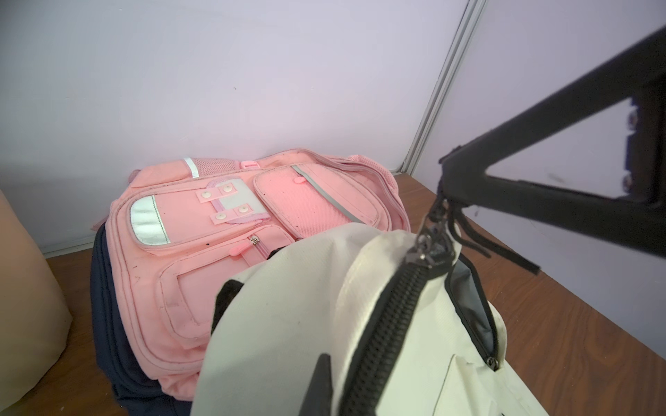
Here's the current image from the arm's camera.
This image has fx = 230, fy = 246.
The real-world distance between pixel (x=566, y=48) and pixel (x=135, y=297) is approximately 74.9 cm.
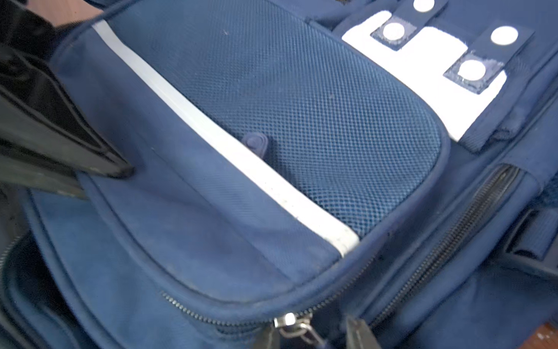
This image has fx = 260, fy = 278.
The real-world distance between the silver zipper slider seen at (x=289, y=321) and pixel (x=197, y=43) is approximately 17.0 cm.
